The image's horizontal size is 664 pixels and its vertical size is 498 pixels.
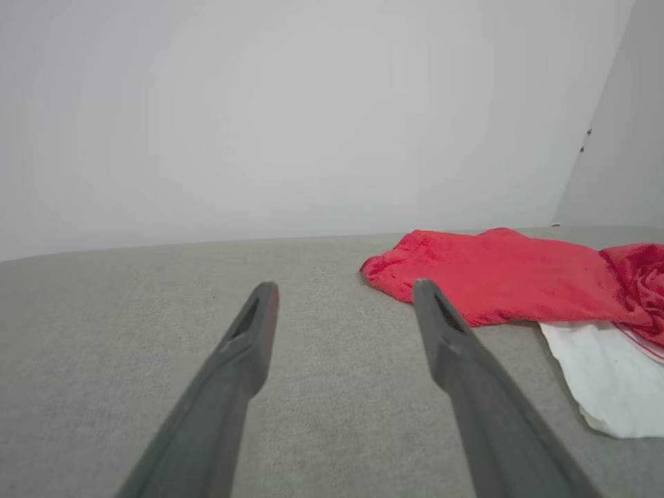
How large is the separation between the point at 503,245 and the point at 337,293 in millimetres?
209

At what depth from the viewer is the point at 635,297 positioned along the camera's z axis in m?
0.30

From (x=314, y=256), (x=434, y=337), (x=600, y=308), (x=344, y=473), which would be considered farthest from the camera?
(x=314, y=256)

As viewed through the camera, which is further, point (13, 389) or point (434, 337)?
point (13, 389)

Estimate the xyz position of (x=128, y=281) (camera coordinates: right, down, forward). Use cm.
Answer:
(-20.7, 3.4, 35.1)

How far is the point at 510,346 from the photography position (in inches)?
10.76

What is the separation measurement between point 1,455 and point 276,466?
164 mm

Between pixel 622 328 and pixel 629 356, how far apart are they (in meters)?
0.04

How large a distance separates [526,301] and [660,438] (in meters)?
0.13

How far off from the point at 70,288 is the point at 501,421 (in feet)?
1.34

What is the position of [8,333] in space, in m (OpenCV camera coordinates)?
(-0.272, 0.071, 0.286)

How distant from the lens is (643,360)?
25.8cm

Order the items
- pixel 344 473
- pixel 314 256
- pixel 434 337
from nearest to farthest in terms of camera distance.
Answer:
pixel 434 337
pixel 344 473
pixel 314 256

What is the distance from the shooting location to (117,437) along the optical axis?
0.21 meters

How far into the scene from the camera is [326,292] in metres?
0.33

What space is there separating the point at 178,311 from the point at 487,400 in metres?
0.30

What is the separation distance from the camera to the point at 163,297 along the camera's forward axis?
0.33 metres

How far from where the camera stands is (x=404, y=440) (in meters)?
0.21

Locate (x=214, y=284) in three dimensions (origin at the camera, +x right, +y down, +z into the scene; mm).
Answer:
(-117, 36, 345)

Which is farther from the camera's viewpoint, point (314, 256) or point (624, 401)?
point (314, 256)

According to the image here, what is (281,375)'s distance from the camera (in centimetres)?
24.6

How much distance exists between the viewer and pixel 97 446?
204 mm

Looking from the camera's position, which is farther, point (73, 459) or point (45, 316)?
point (45, 316)
